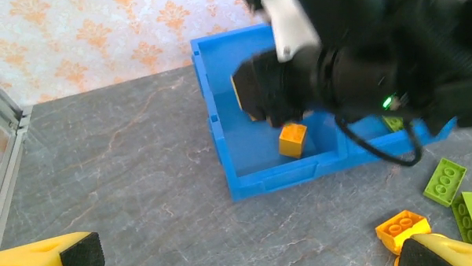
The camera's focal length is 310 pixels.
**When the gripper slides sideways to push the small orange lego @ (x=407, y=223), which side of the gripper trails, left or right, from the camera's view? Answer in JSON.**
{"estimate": "left"}

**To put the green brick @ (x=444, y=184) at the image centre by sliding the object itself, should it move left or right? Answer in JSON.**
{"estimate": "left"}

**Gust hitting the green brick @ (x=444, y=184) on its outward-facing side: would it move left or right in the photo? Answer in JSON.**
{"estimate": "left"}

